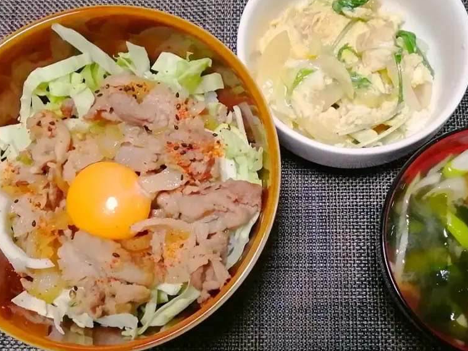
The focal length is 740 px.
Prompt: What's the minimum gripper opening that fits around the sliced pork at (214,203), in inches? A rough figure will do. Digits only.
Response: 1

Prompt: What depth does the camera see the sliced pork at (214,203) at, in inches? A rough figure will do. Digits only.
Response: 15

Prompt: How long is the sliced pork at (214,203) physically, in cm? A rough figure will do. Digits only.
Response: 5

